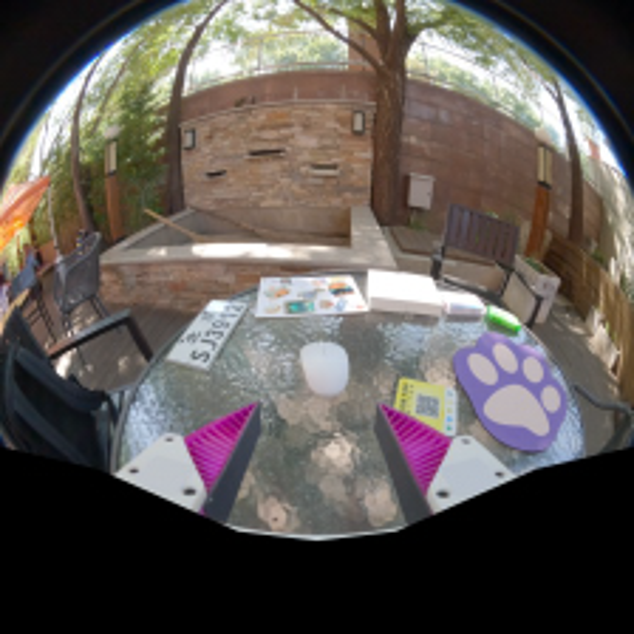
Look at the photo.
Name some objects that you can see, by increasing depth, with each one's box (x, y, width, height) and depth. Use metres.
yellow QR code card: [393, 379, 66, 57]; 0.287 m
white computer mouse: [300, 342, 48, 54]; 0.312 m
green object: [487, 306, 34, 28]; 0.431 m
white box: [368, 269, 76, 48]; 0.470 m
brown wooden chair: [430, 204, 113, 124]; 1.138 m
grey electrical box: [408, 173, 25, 36]; 2.650 m

